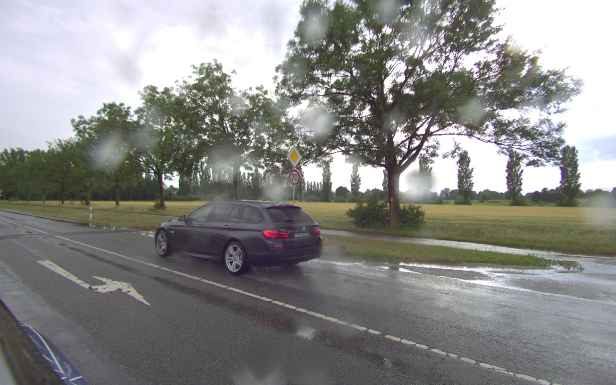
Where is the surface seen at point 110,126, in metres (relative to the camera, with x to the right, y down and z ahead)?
(-17.99, -5.93, 29.91)

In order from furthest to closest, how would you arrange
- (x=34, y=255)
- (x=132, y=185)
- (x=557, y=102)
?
(x=132, y=185)
(x=557, y=102)
(x=34, y=255)

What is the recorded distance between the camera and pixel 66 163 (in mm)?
59226

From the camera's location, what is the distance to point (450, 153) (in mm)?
19757

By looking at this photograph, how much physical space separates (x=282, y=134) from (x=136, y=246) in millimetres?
11171

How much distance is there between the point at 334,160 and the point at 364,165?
22.5ft

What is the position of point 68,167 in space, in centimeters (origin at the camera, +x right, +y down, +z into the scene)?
(-3686, -356, 5028)

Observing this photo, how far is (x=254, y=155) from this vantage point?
23091 millimetres

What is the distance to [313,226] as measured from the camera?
5.25 m

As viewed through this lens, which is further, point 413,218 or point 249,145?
point 249,145

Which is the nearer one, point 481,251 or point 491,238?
point 481,251

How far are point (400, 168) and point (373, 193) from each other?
6.41 ft

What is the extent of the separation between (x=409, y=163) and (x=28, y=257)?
15.8 metres

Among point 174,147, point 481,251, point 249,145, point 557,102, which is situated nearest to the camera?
point 481,251

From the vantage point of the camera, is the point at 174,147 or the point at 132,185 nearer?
the point at 174,147

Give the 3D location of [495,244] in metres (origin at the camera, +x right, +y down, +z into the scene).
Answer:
(7.41, 1.98, 12.33)

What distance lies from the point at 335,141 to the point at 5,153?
94.4m

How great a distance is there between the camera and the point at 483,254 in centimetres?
901

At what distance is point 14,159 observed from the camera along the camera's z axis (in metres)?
76.8

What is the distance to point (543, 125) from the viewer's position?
14170mm

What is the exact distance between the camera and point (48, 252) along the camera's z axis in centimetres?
870

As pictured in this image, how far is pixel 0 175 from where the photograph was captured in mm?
77937

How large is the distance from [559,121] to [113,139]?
33.5m
